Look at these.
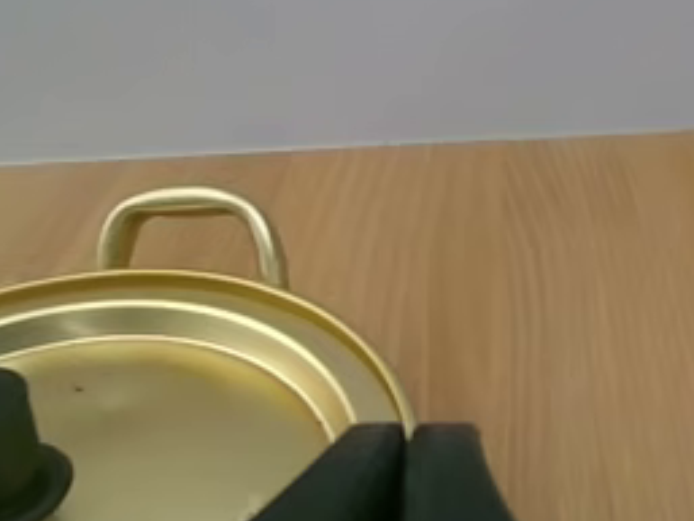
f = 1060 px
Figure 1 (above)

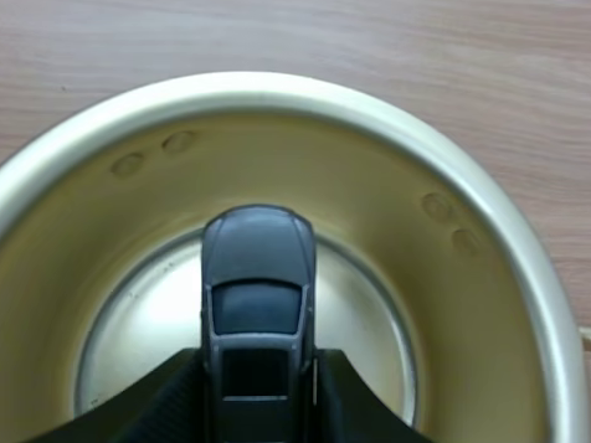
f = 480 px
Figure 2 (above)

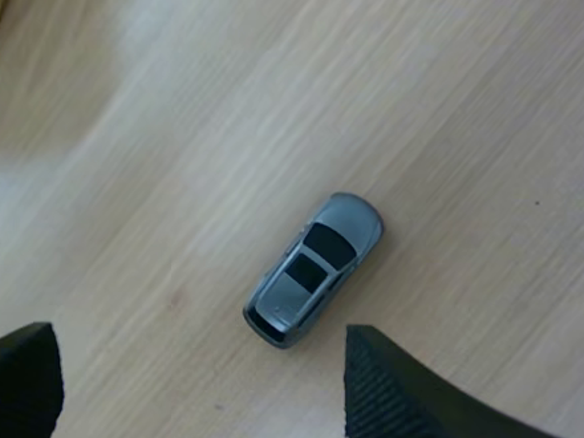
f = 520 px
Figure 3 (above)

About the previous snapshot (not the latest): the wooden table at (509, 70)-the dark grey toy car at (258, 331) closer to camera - The dark grey toy car.
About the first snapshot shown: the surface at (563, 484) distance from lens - 30.3cm.
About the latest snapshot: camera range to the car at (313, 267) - 19.6cm.
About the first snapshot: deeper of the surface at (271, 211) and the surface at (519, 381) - The surface at (271, 211).
